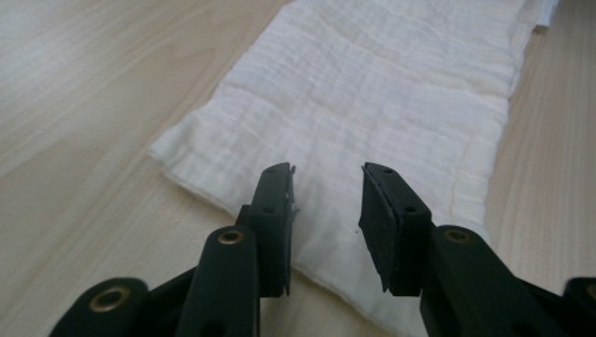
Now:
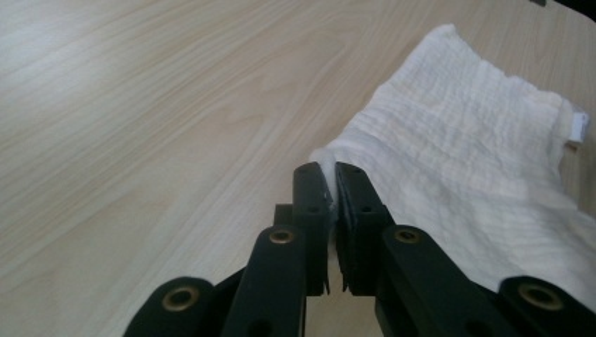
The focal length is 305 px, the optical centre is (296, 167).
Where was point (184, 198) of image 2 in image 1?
[124, 142]
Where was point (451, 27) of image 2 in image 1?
out of view
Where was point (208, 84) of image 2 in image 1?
[151, 23]
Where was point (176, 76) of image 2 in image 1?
[113, 17]
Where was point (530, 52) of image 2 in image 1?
out of view
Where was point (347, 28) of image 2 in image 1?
out of view
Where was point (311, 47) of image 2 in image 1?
out of view
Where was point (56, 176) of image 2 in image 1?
out of view
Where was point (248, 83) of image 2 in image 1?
[196, 18]
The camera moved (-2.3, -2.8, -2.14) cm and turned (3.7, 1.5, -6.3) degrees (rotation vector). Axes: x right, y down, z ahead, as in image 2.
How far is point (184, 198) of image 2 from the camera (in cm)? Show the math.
Same point in image 1: (124, 142)
Lens distortion: small
With the camera's turn undone = (124, 142) rotated by (-3.7, -1.5, 6.3) degrees = (117, 142)
Parallax in x = 117 - 184 = -67 px
Pixels from centre = 117 - 296 = -179 px
Depth = (focal length * move right - pixels from centre * move ahead) / parallax = (305 * (-2.3) - (-179) * (-2.14)) / (-67) = (-701.5 - 383.06) / (-67) = -1084.56 / (-67) = 16.2 cm
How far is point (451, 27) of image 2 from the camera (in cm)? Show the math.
Same point in image 1: out of view, so can't triangulate
Depth by eye ~ 28.8 cm
